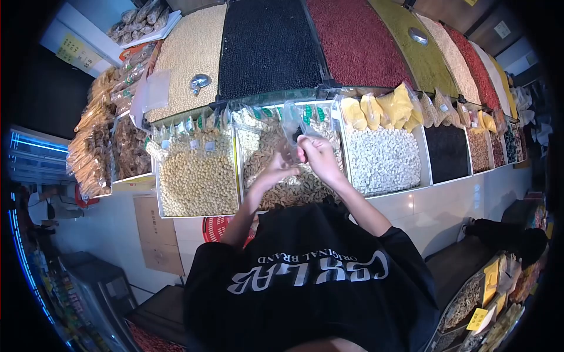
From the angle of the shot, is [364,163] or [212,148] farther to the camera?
[364,163]

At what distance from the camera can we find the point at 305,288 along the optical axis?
21.5 centimetres

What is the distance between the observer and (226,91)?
60.0cm

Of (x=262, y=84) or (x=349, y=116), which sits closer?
(x=262, y=84)

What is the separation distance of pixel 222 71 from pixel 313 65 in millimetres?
358

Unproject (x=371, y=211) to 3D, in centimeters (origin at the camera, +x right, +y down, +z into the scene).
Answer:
(18.2, 7.9, 34.5)

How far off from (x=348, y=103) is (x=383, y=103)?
0.147 meters

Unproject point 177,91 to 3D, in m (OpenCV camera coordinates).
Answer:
(-0.453, -0.348, 0.605)

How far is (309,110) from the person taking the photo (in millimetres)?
661

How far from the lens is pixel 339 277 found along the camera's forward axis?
0.724ft

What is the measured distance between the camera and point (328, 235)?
0.343 meters

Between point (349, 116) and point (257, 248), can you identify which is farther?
point (349, 116)

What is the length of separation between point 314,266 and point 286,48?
72.6 centimetres

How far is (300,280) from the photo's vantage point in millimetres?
229

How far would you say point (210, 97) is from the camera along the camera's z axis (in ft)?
2.041

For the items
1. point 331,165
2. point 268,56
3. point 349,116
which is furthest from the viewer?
point 349,116

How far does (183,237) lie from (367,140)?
185.9cm

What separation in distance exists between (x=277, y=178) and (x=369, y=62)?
63.1 cm

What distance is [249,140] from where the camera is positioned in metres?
0.630

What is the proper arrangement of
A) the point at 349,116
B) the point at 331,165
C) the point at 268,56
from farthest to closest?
the point at 349,116 → the point at 268,56 → the point at 331,165

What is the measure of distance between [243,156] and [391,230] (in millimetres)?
595

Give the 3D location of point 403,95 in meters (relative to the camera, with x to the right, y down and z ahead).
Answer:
(0.482, -0.320, 0.565)

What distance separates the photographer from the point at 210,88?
2.046 feet
